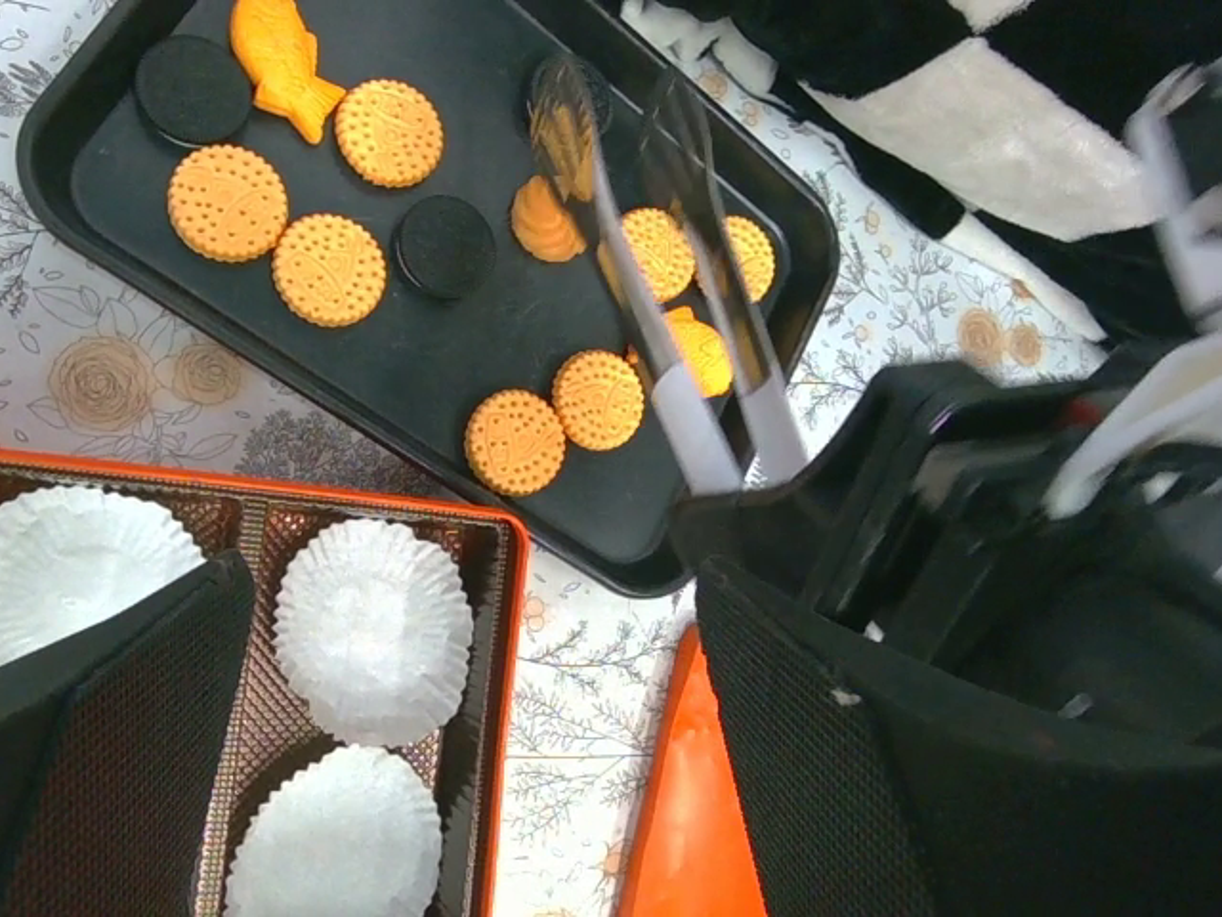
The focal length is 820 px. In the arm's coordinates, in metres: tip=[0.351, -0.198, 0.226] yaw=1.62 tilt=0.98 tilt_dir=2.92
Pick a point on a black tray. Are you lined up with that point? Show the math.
Black tray: at (403, 371)
Where the gripper would land if lowered straight down: (305, 539)
Offset right in the image ~ 0.045 m
Offset up in the image ~ 0.075 m
Image right, in the arm's axes = (cos(yaw), sin(yaw)) = (cos(1.62), sin(1.62)) = (-0.049, 0.999)
Image up, in the arm's axes = (-sin(yaw), cos(yaw)) = (-0.999, -0.049)
Move = offset right * image right + offset up * image up = 0.045 * (-0.049, 0.999) + 0.075 * (-0.999, -0.049) = (-0.077, 0.041) m
New position = tip + move = (0.351, -0.198) + (-0.077, 0.041) = (0.274, -0.157) m
Distance to move = sqrt((-0.077)**2 + 0.041**2) = 0.087 m
Lined up (within 0.02 m)? 0.087 >= 0.02, so no
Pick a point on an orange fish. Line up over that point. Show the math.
Orange fish: at (273, 46)
Where the gripper would land if lowered straight down: (305, 539)
Offset right in the image ~ -0.017 m
Offset up in the image ~ 0.207 m
Image right, in the arm's axes = (cos(yaw), sin(yaw)) = (cos(1.62), sin(1.62)) = (-0.049, 0.999)
Image up, in the arm's axes = (-sin(yaw), cos(yaw)) = (-0.999, -0.049)
Move = offset right * image right + offset up * image up = -0.017 * (-0.049, 0.999) + 0.207 * (-0.999, -0.049) = (-0.206, -0.027) m
New position = tip + move = (0.351, -0.198) + (-0.206, -0.027) = (0.145, -0.225) m
Distance to move = sqrt((-0.206)**2 + (-0.027)**2) = 0.208 m
Lined up before moving (within 0.02 m)? 0.208 >= 0.02, so no
